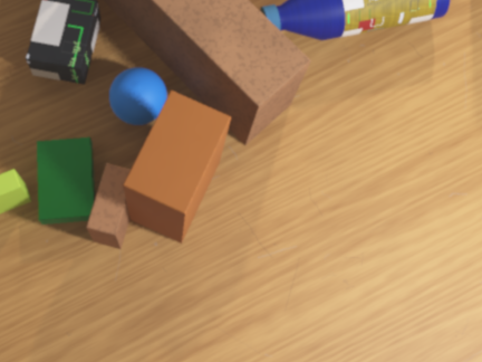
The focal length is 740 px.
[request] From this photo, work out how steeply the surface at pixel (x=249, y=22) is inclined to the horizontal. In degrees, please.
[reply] 0
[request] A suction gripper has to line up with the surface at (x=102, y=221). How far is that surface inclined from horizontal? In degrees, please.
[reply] 0
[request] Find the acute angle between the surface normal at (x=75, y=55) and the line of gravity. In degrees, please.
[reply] 0
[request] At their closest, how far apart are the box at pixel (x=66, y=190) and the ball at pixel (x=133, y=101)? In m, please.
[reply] 0.033
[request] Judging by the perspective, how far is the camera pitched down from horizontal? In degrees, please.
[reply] 75
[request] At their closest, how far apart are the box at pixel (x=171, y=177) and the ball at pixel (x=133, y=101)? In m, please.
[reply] 0.020
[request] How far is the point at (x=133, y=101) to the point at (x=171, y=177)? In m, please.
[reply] 0.135
